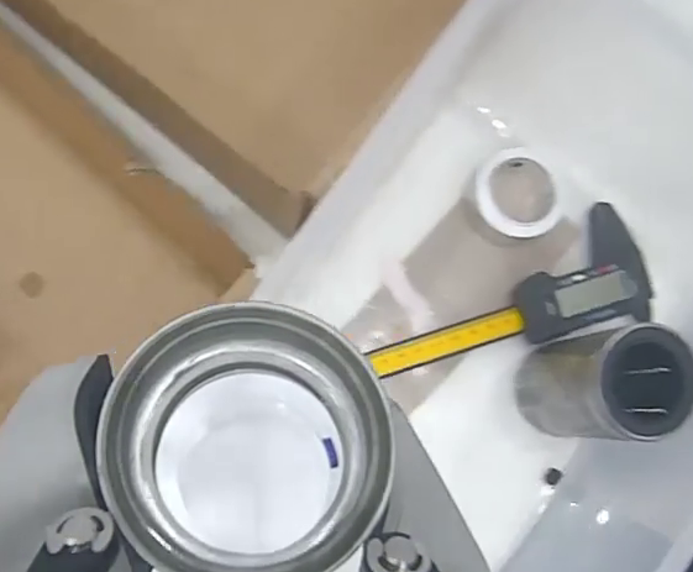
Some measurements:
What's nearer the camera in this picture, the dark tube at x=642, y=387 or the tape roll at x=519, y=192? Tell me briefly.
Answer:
I'd say the dark tube.
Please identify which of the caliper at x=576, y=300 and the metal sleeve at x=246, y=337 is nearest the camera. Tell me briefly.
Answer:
The metal sleeve is nearer.
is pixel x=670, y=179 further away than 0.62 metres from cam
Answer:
no
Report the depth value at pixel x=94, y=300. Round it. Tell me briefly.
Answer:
Its depth is about 0.30 metres.
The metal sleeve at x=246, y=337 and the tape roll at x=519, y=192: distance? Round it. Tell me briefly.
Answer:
About 0.28 metres apart.
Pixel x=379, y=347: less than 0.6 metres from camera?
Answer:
yes
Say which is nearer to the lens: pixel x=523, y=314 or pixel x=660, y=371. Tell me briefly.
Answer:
Pixel x=660, y=371.
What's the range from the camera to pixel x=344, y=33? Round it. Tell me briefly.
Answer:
That's 0.36 metres.
